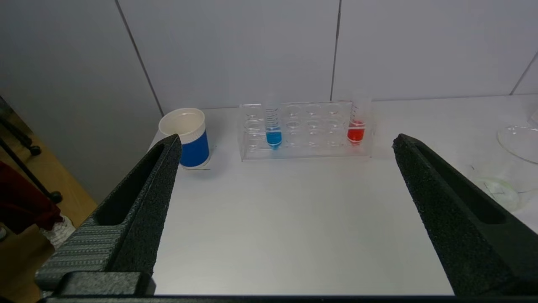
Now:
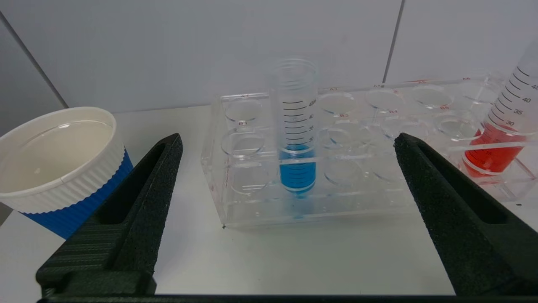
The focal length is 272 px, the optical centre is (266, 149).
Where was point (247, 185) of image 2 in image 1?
[256, 139]
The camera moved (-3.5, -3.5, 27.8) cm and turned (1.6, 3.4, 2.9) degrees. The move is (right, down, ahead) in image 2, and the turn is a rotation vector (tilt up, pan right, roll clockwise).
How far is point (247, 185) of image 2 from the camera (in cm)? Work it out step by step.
Match in image 1: (256, 139)
Lens distortion: small
Without the rotation = (256, 139) rotated by (-1.6, -3.4, -2.9) degrees = (239, 148)
Shift in y = 148 - 185 = -37 px
Pixels from centre = 148 - 149 = -1 px
Depth = (focal length × move down - pixels from centre × move ahead) / shift = (272 × (-3.5) - (-1) × 27.8) / (-37) = (-952 - (-27.8)) / (-37) = -924.2 / (-37) = 25.0 cm
